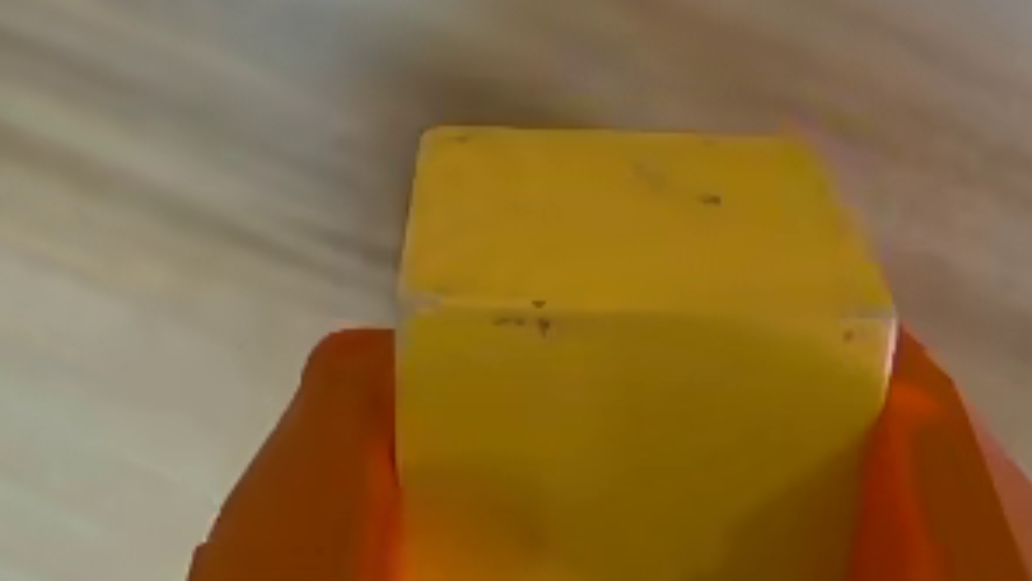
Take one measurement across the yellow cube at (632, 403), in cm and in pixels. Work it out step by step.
Physical size ≈ 4.1 cm
Edge pixels: (399, 395), (875, 413)
Apparent size = sqrt((875 - 399)^2 + (413 - 395)^2) = 476 px
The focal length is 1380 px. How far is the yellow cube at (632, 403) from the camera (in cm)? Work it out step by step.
Depth = focal length * physical size / apparent size = 1380 * 4.1 / 476 = 11.9 cm
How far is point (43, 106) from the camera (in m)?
0.15
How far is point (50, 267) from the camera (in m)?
0.17
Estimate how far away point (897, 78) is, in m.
0.15
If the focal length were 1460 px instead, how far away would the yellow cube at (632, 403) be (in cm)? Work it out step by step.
Depth = focal length * physical size / apparent size = 1460 * 4.1 / 476 = 12.6 cm
